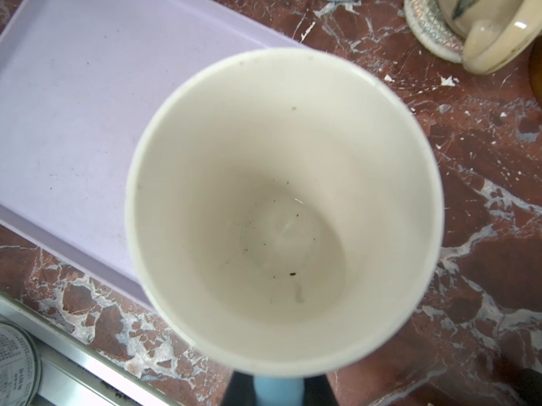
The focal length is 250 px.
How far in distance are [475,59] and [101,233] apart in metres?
0.288

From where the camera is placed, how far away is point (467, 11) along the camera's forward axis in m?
0.175

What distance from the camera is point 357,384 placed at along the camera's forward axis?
188 mm

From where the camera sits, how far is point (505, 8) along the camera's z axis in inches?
6.30

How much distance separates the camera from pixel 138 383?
19.1 centimetres

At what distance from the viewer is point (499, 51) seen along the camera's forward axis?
14.8cm

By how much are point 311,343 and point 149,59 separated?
0.789 feet

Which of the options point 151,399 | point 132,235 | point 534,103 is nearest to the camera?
point 132,235

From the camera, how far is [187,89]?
0.072 m

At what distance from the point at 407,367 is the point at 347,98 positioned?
0.198 meters

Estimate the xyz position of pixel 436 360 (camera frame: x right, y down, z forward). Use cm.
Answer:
(12.4, 11.0, 18.9)

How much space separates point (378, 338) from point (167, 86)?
8.92 inches

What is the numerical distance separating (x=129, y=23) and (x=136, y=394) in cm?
28.0

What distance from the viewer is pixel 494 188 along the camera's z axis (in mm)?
203

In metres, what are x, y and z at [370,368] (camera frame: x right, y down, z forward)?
(0.074, 0.115, 0.189)

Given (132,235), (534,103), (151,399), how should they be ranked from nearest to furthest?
(132,235) < (151,399) < (534,103)

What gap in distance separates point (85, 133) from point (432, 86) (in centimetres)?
29.2

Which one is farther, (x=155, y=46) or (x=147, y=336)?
(x=155, y=46)

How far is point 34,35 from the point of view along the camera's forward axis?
22.1 cm

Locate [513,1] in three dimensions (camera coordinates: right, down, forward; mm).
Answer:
(150, -117, 154)

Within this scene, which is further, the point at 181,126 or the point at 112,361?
the point at 112,361

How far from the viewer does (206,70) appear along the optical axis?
7.3cm
